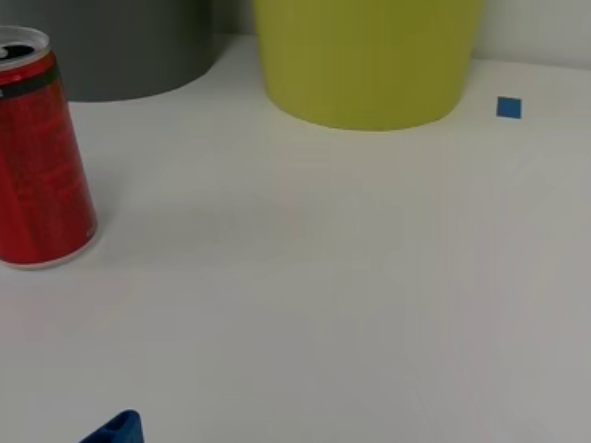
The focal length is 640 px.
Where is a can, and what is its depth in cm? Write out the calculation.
Position in the image: (40, 201)
Opposite edges: (44, 34), (44, 267)
Apparent size = 267 - 34 = 233 px
True size ~ 10.8 cm
Distance from the camera = focal length * true size / apparent size = 640 * 10.8 / 233 = 29.7 cm
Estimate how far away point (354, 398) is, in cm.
25.4
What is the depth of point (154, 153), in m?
0.408
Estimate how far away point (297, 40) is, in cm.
41.9
